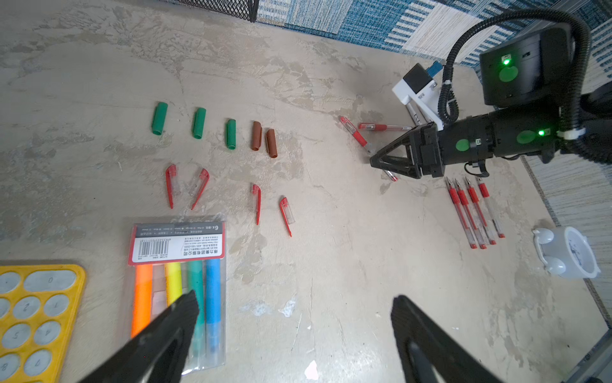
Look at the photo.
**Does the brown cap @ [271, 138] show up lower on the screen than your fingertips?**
no

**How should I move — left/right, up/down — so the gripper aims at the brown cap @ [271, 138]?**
left 1.5 inches; up 0.0 inches

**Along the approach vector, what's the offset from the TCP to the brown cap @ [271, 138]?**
around 10.1 inches

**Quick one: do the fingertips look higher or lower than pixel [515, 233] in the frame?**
lower

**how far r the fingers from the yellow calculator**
around 9.7 inches

